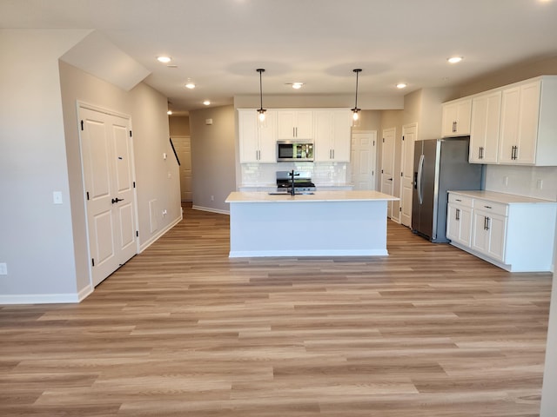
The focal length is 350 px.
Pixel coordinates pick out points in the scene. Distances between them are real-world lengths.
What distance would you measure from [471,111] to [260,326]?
472 cm

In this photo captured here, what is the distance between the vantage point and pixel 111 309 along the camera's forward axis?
344 centimetres

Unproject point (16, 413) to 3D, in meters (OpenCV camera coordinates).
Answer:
(-1.53, 1.20, 2.04)

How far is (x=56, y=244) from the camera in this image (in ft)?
11.5

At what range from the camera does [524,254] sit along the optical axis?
4.43m

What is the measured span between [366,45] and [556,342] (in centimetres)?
347

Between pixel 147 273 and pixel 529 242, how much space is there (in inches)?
193

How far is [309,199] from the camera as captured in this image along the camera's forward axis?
4.89 metres

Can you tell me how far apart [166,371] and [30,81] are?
2939 mm

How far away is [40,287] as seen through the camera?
3.58m

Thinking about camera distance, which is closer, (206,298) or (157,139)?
(206,298)

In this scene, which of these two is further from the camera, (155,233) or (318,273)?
(155,233)

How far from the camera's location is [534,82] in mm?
4227

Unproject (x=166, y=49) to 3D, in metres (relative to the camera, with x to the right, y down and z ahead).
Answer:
(-1.27, -1.80, 3.96)

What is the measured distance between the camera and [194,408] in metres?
2.07

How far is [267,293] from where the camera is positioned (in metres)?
3.80

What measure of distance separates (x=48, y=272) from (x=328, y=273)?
312 centimetres

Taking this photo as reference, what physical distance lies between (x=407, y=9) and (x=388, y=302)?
2.69 metres

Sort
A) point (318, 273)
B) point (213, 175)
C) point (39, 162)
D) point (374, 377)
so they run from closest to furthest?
point (374, 377)
point (39, 162)
point (318, 273)
point (213, 175)

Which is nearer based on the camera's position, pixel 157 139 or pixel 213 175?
pixel 157 139

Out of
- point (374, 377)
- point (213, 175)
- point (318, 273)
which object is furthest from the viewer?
point (213, 175)

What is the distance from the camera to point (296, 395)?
2.17 metres

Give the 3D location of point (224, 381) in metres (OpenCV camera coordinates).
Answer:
(-0.35, 1.15, 2.31)
